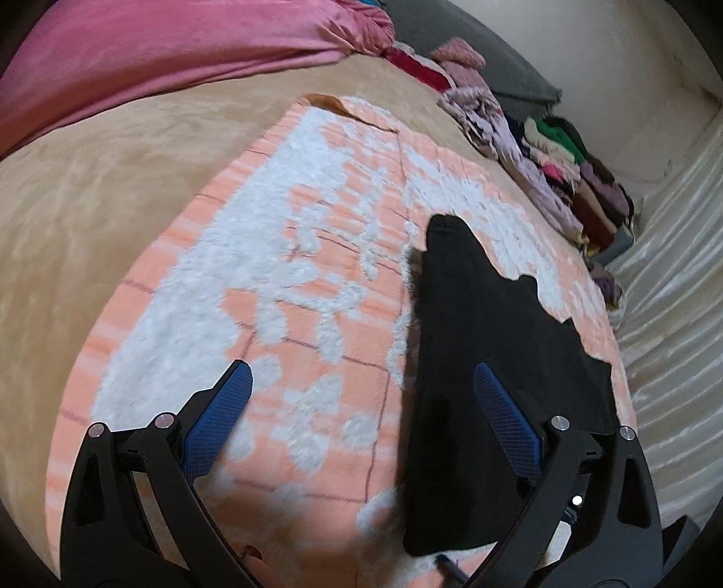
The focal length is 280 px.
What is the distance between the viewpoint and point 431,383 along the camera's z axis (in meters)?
0.139

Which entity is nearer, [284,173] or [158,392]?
[158,392]

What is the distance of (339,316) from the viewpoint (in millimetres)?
160

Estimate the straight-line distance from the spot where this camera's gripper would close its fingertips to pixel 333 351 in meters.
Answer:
0.022

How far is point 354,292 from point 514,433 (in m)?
0.125

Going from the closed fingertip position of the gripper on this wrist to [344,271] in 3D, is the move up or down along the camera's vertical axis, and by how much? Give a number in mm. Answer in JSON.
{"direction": "up", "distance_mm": 45}

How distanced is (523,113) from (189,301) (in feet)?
7.024

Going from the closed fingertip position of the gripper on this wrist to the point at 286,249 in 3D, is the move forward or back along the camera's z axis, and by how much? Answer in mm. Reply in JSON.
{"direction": "forward", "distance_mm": 35}

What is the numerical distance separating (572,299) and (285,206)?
54.2 centimetres

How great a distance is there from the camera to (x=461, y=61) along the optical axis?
1.098m

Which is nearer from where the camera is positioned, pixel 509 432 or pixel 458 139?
pixel 509 432

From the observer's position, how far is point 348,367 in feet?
0.479

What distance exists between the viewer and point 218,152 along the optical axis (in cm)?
18.4

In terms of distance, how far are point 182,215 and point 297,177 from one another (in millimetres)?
100

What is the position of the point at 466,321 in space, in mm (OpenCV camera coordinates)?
(68, 22, 169)

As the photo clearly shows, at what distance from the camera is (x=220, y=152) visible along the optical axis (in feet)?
0.610

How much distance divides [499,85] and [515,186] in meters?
1.299

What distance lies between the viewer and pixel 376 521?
0.103 meters

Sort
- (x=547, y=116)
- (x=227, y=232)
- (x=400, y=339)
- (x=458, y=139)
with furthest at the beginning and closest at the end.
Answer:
(x=547, y=116), (x=458, y=139), (x=400, y=339), (x=227, y=232)

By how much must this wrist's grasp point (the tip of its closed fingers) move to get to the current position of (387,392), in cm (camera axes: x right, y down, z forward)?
(1.5, 2.5, 1.8)

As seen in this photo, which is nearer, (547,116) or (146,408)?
(146,408)

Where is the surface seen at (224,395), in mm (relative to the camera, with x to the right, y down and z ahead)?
(-49, 39, 86)

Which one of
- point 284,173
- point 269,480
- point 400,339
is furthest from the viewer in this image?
point 284,173

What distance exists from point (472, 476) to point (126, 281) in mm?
207

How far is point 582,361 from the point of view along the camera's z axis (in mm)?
251

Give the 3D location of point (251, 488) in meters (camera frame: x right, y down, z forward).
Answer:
(-0.048, 0.087, 0.090)

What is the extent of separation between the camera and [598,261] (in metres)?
1.340
